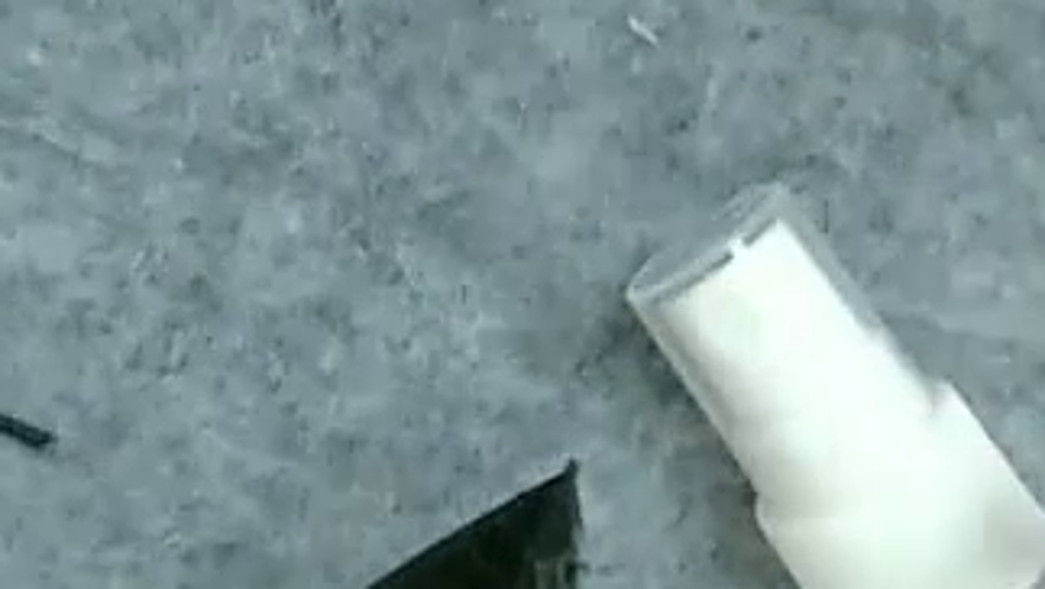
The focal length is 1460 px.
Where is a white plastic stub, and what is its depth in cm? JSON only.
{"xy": [904, 522], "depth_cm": 13.2}
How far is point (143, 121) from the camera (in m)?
0.137
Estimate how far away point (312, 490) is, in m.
0.147
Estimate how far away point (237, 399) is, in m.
0.145
